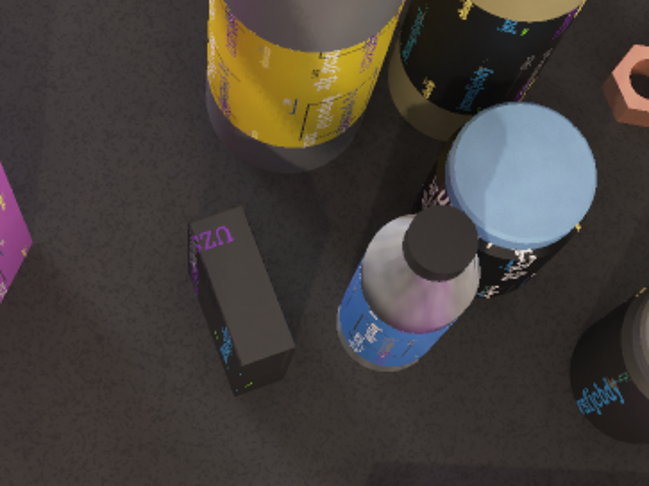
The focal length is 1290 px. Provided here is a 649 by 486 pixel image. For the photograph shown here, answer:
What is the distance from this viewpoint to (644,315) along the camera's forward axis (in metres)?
0.589

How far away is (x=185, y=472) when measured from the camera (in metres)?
0.654

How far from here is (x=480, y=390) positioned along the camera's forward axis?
0.682 metres

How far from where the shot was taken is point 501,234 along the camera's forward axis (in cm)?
60.2

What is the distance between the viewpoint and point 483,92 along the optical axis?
0.653m

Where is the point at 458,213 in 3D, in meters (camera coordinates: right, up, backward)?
(0.056, 0.012, -0.540)

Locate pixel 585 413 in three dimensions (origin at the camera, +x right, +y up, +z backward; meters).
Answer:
(0.137, -0.090, -0.675)

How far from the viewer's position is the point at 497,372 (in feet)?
2.251

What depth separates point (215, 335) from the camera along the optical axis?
25.71 inches

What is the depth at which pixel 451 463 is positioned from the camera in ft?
2.197

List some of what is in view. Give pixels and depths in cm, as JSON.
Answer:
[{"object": "bottle", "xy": [410, 288], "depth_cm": 55.7}, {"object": "jar", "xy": [514, 188], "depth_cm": 60.8}]
